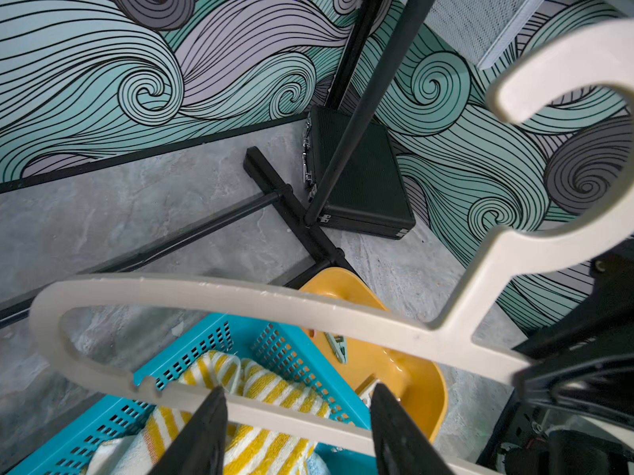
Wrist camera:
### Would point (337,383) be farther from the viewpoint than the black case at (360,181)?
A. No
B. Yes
A.

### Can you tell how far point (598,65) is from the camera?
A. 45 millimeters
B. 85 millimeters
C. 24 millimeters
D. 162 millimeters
B.

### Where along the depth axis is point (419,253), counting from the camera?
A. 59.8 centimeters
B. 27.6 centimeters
A.

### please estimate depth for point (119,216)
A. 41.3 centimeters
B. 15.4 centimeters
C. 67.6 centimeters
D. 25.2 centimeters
A.

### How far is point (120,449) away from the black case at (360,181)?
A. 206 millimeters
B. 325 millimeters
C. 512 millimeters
C.

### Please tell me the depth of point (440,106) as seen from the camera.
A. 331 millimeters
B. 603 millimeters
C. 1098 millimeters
B.

